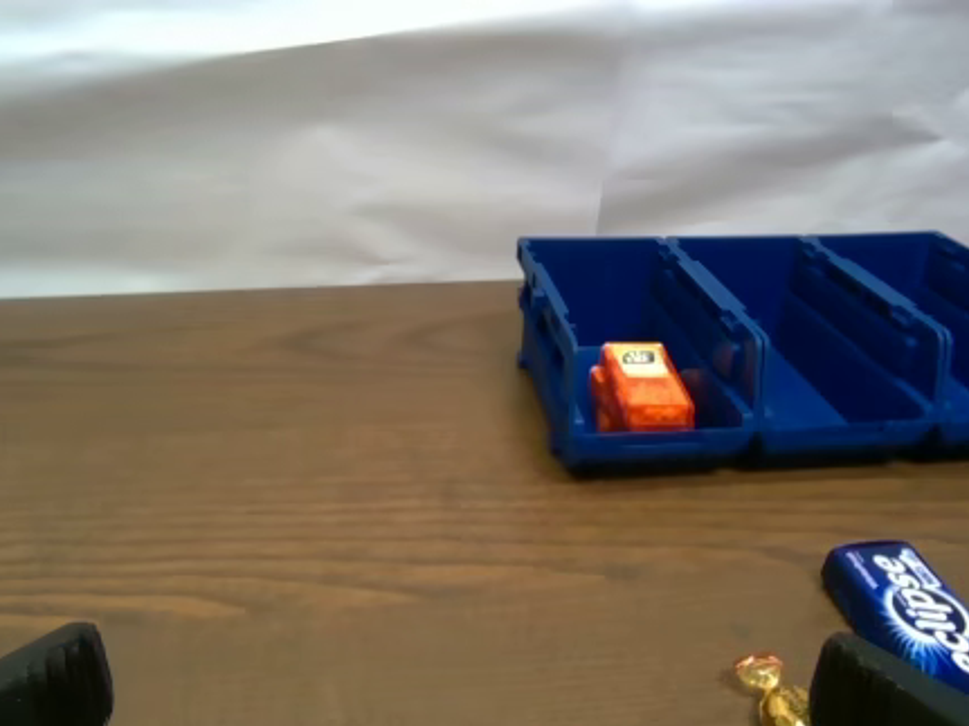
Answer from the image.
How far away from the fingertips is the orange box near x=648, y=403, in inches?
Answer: 12.2 in
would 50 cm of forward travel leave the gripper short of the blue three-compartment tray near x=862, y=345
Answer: no
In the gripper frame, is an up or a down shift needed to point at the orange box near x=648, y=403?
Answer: down
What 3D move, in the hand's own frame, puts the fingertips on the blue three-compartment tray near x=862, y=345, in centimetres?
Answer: right by 22.5 cm, then down by 8.5 cm, then forward by 34.4 cm
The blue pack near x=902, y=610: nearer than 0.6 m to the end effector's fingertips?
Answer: yes
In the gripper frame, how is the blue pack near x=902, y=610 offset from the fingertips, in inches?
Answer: right by 6.8 in, then down by 5.0 in, then forward by 6.4 in
